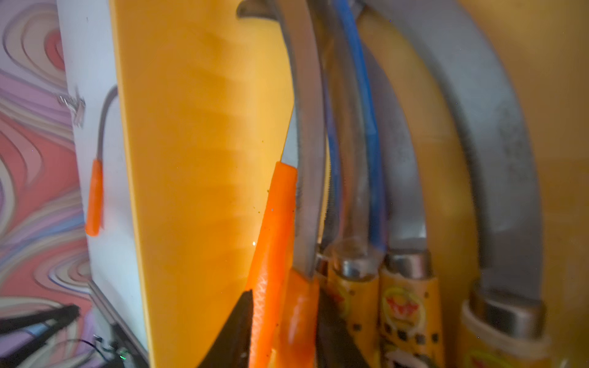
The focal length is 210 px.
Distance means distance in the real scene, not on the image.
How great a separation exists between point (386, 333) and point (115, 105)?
40.7cm

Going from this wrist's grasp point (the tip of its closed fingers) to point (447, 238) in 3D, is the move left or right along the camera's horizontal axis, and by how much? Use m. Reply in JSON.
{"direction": "right", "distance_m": 0.065}

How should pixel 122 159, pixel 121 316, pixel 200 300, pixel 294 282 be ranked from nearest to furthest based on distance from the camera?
pixel 294 282
pixel 200 300
pixel 122 159
pixel 121 316

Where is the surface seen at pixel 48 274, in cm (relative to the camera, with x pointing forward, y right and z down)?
(48.9, -56.4, 20.2)

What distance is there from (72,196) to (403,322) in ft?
2.365

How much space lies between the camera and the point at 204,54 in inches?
4.89

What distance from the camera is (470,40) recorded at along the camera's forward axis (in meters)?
0.065

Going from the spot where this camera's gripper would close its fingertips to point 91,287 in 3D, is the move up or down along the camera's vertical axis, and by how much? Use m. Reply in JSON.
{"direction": "down", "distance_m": 0.197}

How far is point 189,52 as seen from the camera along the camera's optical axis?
4.66 inches

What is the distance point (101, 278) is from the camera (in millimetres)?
469

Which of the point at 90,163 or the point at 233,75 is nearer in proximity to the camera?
the point at 233,75

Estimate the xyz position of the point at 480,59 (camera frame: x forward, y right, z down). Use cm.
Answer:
(6.3, 6.0, -3.6)

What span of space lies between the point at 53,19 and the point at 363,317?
790 mm

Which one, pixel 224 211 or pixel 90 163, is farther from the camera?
pixel 90 163

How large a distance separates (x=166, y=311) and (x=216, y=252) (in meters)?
0.038

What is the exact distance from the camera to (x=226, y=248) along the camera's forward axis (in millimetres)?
142

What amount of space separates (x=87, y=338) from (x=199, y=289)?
0.717m

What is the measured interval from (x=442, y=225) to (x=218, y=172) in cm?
12.2

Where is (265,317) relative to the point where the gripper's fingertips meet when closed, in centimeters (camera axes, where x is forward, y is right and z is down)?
(2.3, -1.2, 2.1)

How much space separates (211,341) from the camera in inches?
5.33

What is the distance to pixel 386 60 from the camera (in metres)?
0.089

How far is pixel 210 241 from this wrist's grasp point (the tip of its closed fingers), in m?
0.064

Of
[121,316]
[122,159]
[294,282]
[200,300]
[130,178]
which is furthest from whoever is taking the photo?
[121,316]

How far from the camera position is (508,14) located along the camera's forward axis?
0.223 feet

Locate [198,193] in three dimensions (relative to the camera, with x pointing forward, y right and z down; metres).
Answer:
(0.127, -0.053, 0.006)

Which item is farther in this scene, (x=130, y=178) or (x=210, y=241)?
(x=210, y=241)

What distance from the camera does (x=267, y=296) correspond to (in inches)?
4.66
